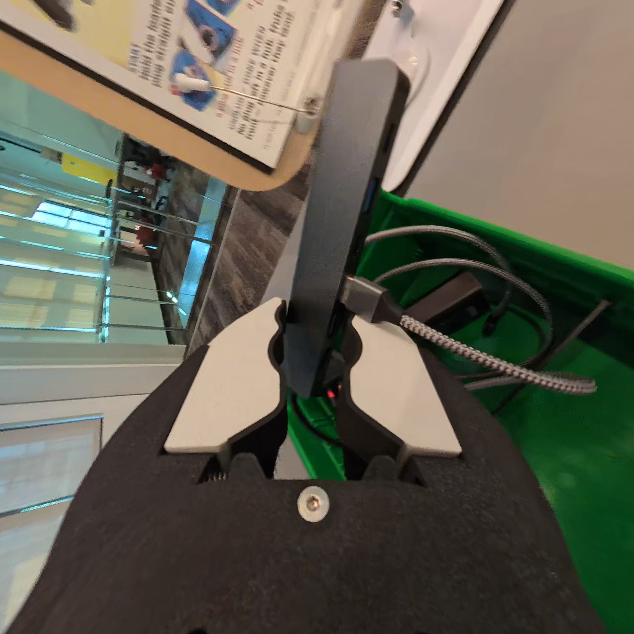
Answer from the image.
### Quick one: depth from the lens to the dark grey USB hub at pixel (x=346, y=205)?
Looks like 3.8 in.

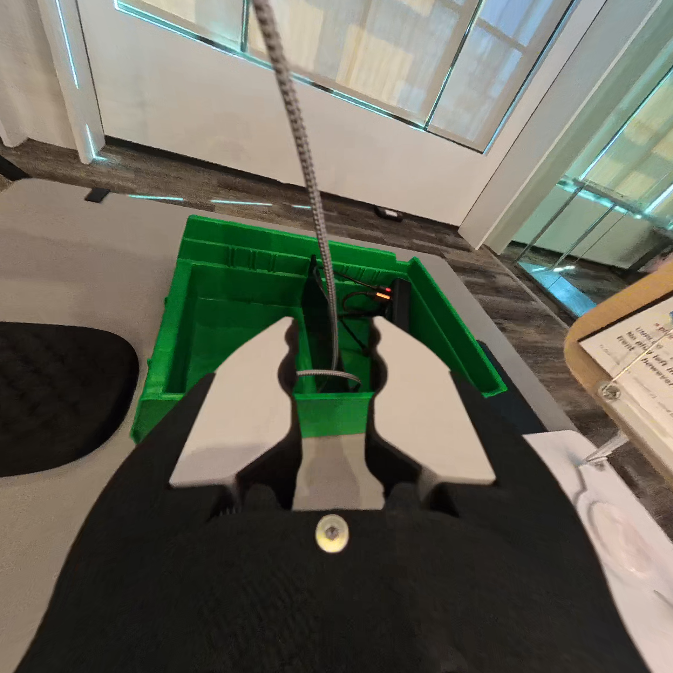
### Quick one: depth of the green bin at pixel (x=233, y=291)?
Looks like 13.9 in.

